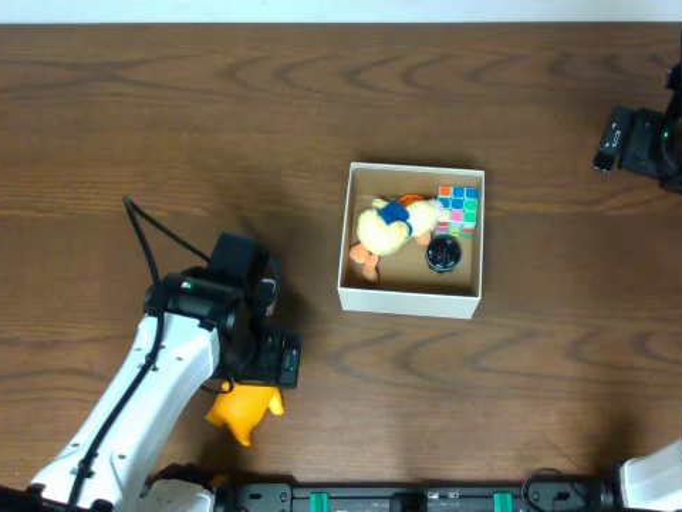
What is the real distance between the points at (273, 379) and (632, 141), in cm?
45.7
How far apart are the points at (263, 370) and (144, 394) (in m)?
0.250
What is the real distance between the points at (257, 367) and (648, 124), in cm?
49.0
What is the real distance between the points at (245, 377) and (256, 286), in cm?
11.9
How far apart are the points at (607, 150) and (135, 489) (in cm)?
54.7
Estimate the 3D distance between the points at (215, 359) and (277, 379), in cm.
18.0
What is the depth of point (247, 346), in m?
0.686
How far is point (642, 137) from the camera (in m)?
0.655
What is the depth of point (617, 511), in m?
0.691
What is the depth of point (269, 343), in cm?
74.3
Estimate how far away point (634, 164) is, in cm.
65.5
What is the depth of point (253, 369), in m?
0.732
